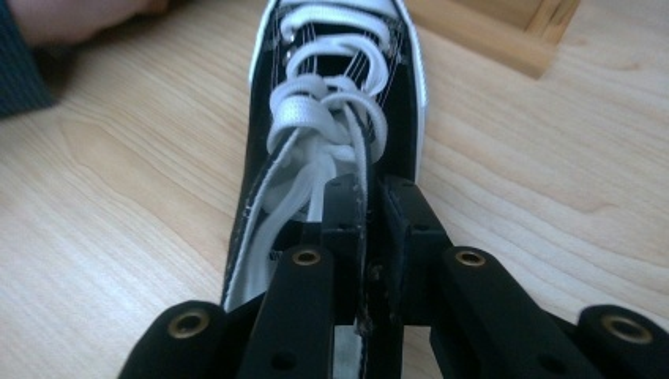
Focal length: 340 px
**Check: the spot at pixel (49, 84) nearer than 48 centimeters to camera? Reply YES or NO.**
YES

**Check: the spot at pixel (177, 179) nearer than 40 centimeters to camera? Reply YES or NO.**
YES

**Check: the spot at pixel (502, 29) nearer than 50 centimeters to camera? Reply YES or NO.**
YES

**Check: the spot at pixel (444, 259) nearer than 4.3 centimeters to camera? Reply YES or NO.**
NO

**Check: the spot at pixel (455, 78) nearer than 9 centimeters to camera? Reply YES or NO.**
NO

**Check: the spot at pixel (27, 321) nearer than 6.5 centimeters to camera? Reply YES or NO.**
NO

